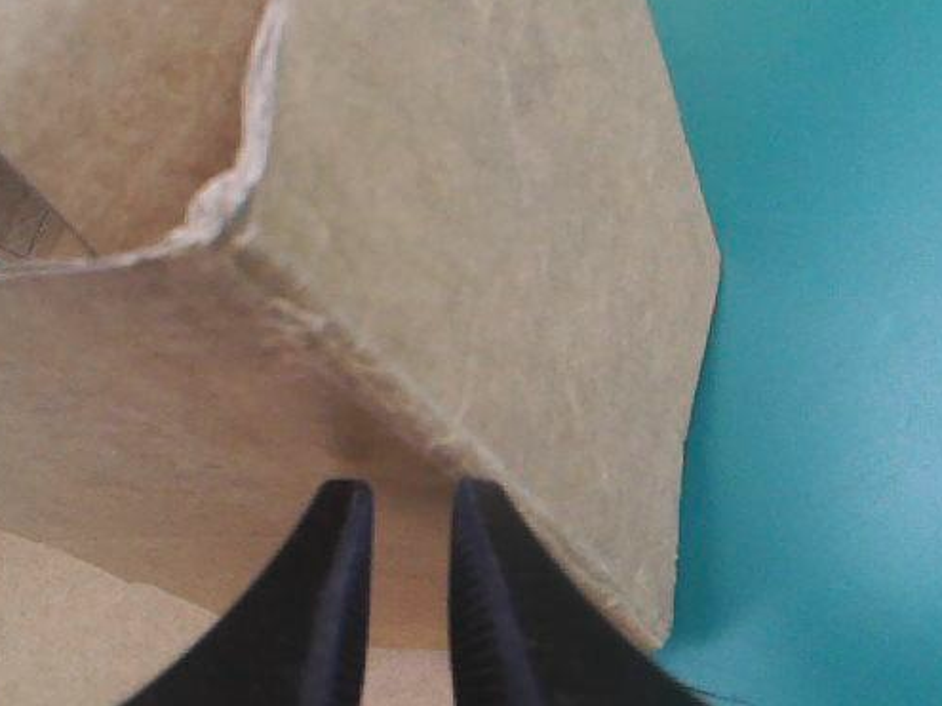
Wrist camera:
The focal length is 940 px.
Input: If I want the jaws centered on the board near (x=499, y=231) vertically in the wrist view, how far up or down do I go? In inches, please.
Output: 1.4 in up.
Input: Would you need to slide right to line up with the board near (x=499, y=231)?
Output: Yes.
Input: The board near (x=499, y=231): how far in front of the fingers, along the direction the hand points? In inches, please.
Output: About 0.9 in.
